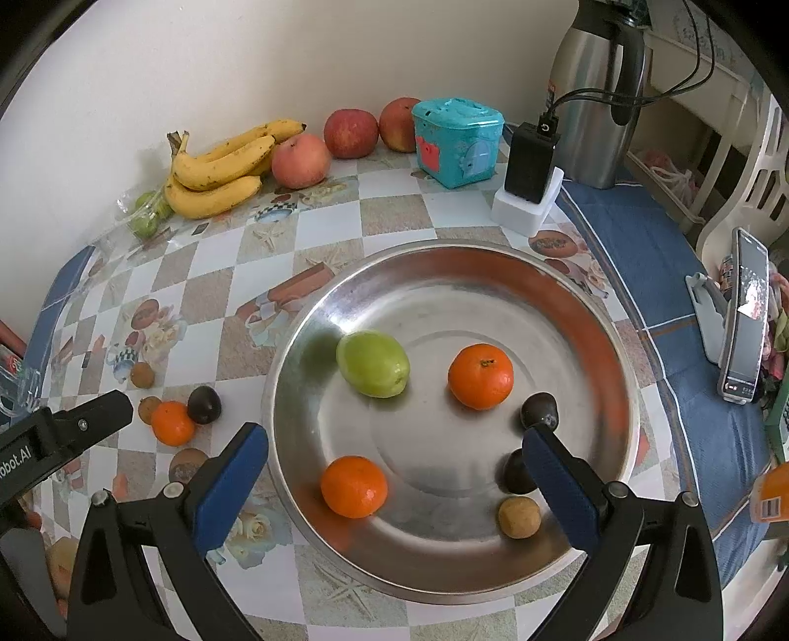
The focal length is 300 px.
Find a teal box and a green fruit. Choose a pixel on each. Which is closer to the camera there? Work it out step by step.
Teal box: at (458, 132), depth: about 23.4 cm
Green fruit: at (371, 359), depth: about 17.5 cm
Depths: 17.5 < 23.4
Closer: green fruit
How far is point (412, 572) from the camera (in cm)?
12.6
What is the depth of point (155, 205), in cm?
31.0
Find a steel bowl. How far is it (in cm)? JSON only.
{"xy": [434, 544], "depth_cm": 14.8}
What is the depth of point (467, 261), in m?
0.216
